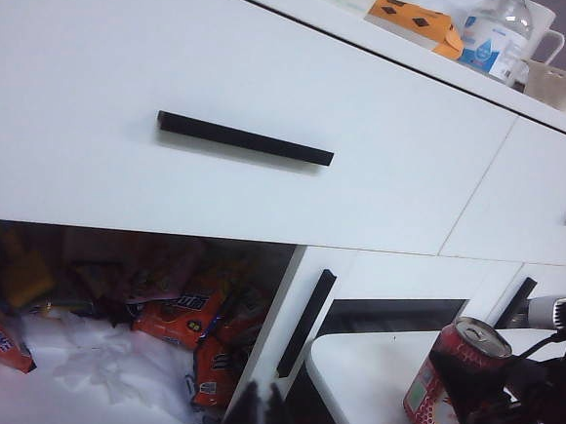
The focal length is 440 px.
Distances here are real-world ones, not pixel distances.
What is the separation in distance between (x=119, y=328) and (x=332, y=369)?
1.801ft

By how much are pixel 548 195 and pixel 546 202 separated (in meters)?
0.011

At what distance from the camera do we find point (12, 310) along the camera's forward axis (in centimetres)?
83.3

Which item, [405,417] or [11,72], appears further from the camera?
[405,417]

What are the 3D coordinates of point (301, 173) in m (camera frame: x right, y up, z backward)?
(0.017, 0.036, -0.411)

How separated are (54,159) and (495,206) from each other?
50.0cm

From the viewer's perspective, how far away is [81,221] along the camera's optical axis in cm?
35.0

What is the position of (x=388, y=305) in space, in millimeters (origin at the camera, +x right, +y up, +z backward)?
(140, -124, -576)

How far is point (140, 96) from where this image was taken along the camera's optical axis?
0.321 metres

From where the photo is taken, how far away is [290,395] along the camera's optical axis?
53.2 centimetres

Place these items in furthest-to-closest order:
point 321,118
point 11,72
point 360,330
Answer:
point 360,330 → point 321,118 → point 11,72

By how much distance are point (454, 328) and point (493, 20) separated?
0.400 meters

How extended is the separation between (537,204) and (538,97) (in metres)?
0.143

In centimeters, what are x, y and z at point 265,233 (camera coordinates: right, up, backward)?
(-1.7, -2.1, -43.0)

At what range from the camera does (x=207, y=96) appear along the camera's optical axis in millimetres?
341

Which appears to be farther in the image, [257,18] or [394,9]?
[394,9]

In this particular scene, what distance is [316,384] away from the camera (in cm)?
46.7

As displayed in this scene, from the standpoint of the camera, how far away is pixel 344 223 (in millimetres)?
467

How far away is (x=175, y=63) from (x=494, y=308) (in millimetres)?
623

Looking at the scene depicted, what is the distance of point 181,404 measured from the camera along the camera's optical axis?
0.761 meters

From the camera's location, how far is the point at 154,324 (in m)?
0.900

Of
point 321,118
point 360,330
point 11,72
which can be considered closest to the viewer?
point 11,72

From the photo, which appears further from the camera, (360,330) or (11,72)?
(360,330)
